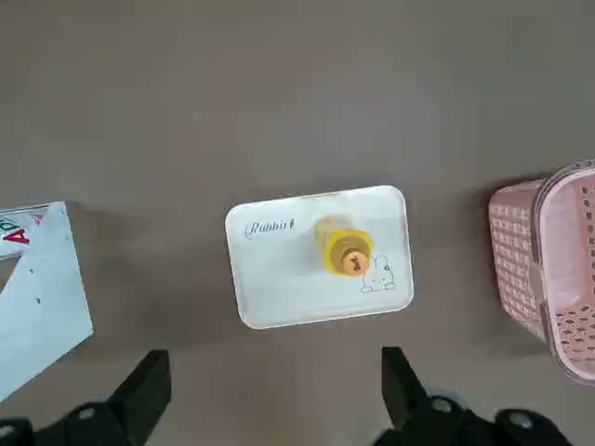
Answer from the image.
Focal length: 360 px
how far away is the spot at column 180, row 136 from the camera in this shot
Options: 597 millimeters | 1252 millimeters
597 millimeters
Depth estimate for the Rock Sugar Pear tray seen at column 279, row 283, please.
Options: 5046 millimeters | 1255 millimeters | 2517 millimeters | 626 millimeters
626 millimeters
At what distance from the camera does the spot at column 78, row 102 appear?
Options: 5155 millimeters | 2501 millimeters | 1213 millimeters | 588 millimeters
588 millimeters
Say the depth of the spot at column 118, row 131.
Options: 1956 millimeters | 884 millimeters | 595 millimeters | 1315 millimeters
595 millimeters
